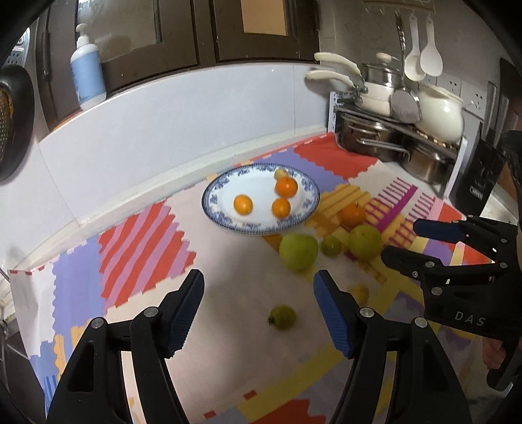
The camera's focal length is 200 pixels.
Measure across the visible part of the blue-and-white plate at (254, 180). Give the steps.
True size ~ 21.7 cm
Edges: (202, 199), (319, 199)
Size in the image = 319 - 202 = 117 px
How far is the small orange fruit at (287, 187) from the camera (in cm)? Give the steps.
True size ~ 4.1 cm
Edges: (275, 187), (297, 187)
Size in the image = 297 - 275 = 22 px
Depth = focal length * true size / size in the image = 200 * 4.1 / 22 = 37.3 cm
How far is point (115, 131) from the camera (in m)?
0.269
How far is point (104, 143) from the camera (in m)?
0.266
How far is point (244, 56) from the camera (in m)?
0.369
